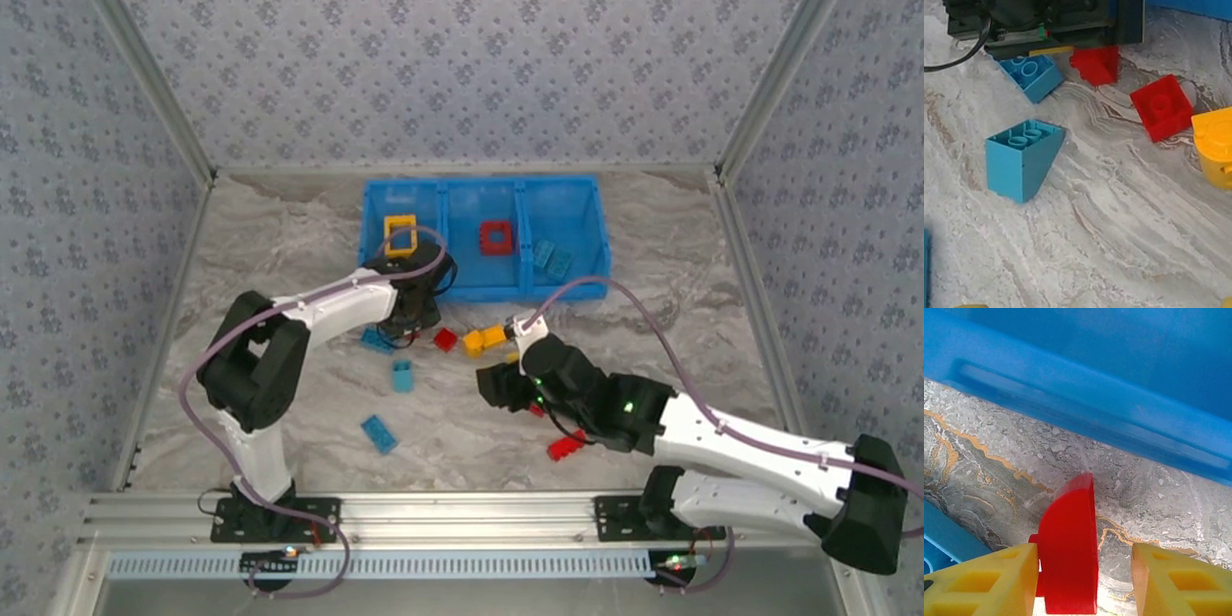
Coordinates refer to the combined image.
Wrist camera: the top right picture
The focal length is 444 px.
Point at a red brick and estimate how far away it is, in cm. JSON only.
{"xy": [1163, 104], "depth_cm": 28.9}
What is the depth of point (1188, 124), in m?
0.286
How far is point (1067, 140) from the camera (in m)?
0.321
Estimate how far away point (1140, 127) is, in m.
0.307
